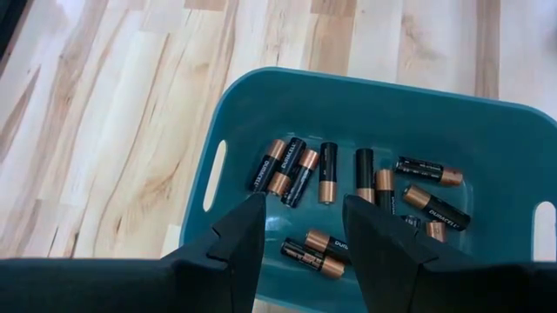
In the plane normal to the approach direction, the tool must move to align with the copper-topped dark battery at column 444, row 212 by 0.112m to the right and 0.053m down.
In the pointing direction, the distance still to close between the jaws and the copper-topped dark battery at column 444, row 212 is 0.088m.
